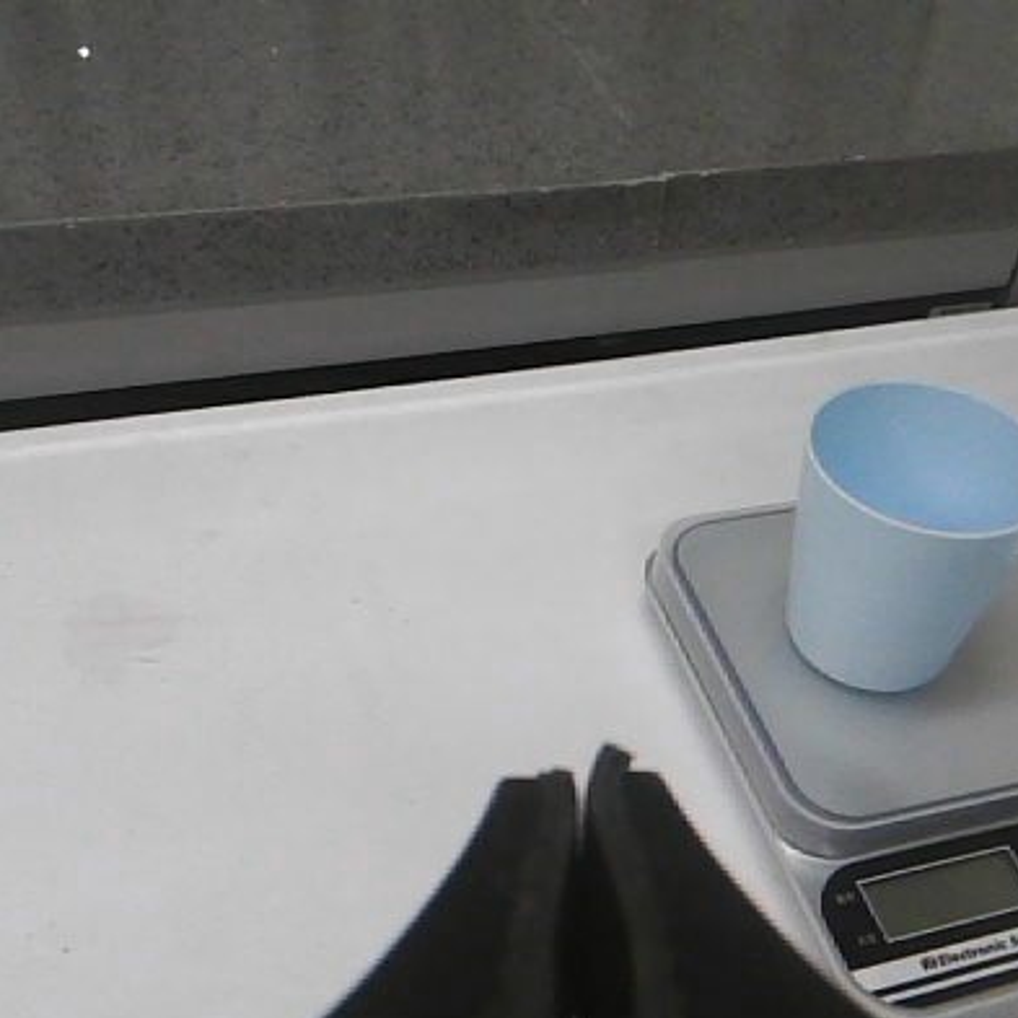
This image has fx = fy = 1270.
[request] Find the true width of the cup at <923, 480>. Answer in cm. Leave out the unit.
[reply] 6.5
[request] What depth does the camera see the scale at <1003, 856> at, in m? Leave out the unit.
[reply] 0.400
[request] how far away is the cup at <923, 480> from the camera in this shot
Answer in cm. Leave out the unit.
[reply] 41.9
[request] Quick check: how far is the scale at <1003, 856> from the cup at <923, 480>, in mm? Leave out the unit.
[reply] 122
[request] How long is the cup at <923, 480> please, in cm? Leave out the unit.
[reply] 10.0
